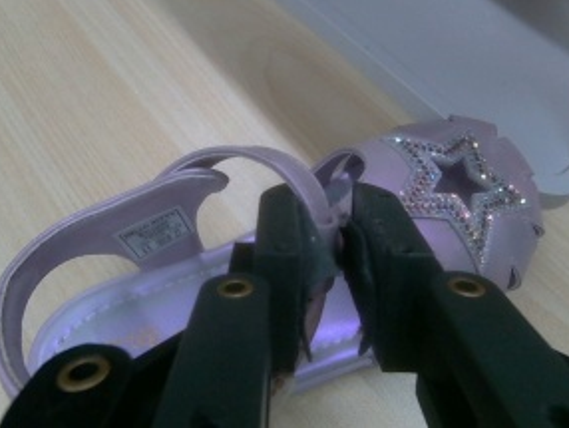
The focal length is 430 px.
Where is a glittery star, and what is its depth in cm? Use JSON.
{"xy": [484, 196], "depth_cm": 11.4}
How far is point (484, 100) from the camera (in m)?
0.195
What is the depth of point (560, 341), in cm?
15.2
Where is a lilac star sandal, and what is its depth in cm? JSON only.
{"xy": [456, 172], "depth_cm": 11.7}
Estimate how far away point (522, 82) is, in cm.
20.3
